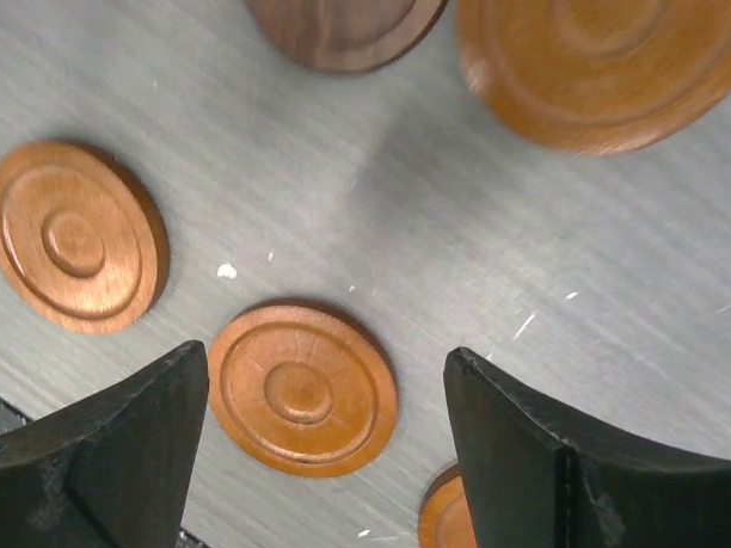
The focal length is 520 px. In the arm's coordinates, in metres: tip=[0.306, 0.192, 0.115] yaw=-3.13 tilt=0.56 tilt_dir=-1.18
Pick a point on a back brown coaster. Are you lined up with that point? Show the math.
Back brown coaster: at (336, 35)
Spot straight below the gripper: (379, 251)
Gap right in the image ~ -0.020 m
Gap up in the image ~ 0.094 m
Image right, in the arm's axes = (cos(yaw), sin(yaw)) = (cos(-3.13), sin(-3.13)) = (-1.000, -0.012)
Image up, in the arm's axes = (-sin(yaw), cos(yaw)) = (0.012, -1.000)
Move = gap right * image right + gap up * image up = -0.020 * (-1.000, -0.012) + 0.094 * (0.012, -1.000) = (0.021, -0.094) m
New position = tip + move = (0.306, 0.192) + (0.021, -0.094) = (0.327, 0.098) m
Distance to move = sqrt(0.021**2 + (-0.094)**2) = 0.096 m
Lined up (within 0.02 m)? 0.096 >= 0.02, so no
